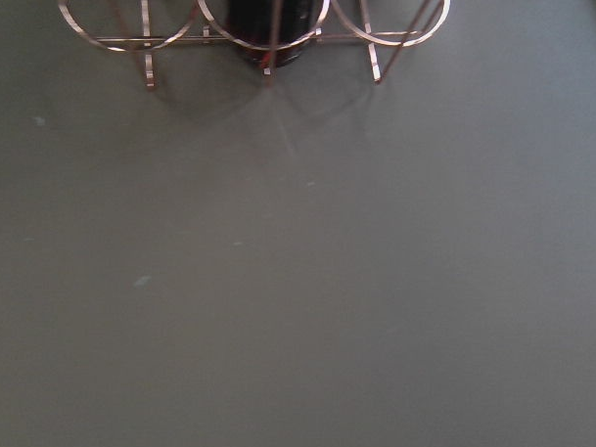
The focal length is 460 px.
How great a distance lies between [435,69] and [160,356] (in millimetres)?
308

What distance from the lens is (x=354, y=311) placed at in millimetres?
333

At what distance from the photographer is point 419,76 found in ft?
1.228

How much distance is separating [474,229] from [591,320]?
0.115 metres

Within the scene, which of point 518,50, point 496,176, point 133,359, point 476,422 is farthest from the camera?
point 518,50

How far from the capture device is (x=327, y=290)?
1.093ft

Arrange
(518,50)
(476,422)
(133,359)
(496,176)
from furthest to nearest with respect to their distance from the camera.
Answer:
(518,50)
(496,176)
(476,422)
(133,359)

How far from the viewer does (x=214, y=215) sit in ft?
1.091

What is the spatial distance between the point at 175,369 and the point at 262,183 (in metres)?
0.145

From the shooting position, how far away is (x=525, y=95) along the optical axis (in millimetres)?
383

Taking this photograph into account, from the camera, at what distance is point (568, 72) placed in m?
0.392

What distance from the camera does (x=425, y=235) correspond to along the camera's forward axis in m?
0.350

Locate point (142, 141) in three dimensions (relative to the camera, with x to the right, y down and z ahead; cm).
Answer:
(-11.5, -6.1, 33.5)

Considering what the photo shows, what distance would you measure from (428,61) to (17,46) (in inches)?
12.58

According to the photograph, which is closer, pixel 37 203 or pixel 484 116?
pixel 37 203

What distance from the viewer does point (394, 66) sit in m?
0.374

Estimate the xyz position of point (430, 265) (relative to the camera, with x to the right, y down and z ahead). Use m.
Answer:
(0.100, 0.032, 0.346)

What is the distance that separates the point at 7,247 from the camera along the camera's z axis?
30.9 centimetres

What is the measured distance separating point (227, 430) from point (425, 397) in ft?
0.466

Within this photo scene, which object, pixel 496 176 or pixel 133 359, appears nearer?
pixel 133 359

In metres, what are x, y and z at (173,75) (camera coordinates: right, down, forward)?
(-0.095, -0.113, 0.349)

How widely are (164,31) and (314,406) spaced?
302mm

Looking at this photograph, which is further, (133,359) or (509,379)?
(509,379)
